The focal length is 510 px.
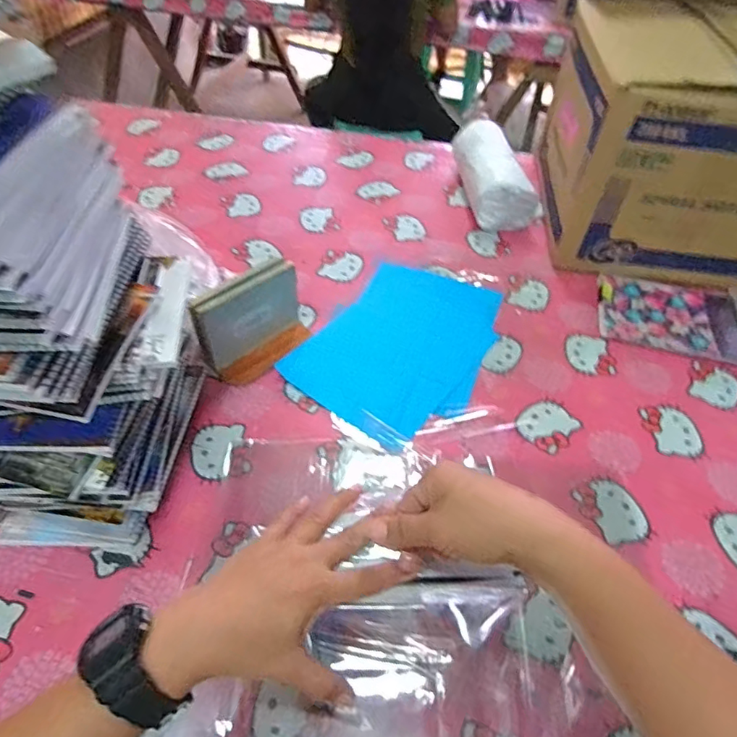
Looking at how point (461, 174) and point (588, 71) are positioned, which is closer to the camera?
point (588, 71)

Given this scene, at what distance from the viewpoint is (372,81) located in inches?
65.99

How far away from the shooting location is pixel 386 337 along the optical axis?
762 millimetres

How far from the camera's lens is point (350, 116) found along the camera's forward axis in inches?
68.39

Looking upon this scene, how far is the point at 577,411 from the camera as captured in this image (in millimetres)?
707

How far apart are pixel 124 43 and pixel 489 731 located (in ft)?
9.032

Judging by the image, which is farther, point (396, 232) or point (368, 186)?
point (368, 186)

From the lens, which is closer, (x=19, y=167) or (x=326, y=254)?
(x=19, y=167)

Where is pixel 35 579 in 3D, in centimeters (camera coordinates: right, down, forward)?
(-35.2, 22.3, 54.3)

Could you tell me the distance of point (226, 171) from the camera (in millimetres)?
1085

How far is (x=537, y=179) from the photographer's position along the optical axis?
1.075 metres

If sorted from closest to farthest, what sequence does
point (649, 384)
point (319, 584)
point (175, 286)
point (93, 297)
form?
point (319, 584) → point (93, 297) → point (175, 286) → point (649, 384)

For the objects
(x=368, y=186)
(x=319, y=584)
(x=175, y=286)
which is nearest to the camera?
(x=319, y=584)

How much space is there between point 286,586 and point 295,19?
6.849 ft

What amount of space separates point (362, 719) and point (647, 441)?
0.486 m

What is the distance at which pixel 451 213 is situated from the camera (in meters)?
1.005

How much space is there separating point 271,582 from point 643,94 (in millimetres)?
739

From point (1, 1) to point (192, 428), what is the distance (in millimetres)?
462

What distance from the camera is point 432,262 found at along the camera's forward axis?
915 mm

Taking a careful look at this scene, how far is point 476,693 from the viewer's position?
48.6 centimetres

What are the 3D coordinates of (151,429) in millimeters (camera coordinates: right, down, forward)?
(-252, 71, 598)

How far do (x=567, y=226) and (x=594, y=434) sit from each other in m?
0.366

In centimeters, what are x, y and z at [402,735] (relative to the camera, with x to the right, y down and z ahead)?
(3.0, 33.1, 46.4)
